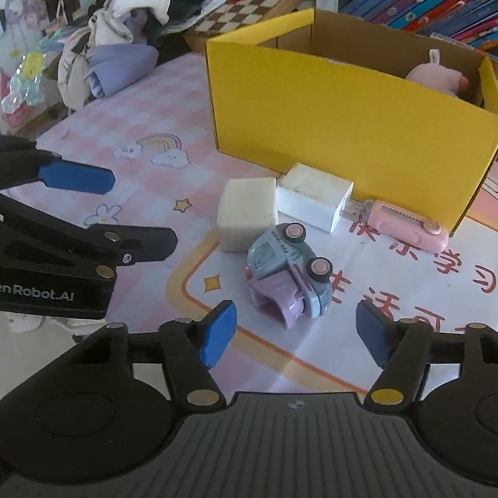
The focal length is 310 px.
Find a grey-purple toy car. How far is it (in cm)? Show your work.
Position in the image: (285, 273)
Edge pixels: (258, 238), (317, 316)
Size in pixels = √((317 - 258)² + (316 - 238)²) = 98 px
True size ≈ 5.9 cm
Depth = focal length · true size / size in pixels = 310 · 5.9 / 98 = 18.7 cm
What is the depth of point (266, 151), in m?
0.27
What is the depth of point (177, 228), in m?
0.24
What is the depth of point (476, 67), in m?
0.29
